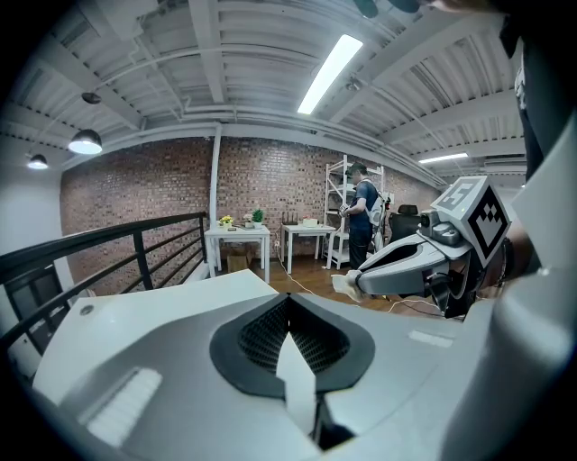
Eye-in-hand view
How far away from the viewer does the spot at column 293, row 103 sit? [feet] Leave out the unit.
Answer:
6.2
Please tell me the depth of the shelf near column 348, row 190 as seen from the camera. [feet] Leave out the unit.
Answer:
7.0
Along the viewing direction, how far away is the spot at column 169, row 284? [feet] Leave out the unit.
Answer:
5.1
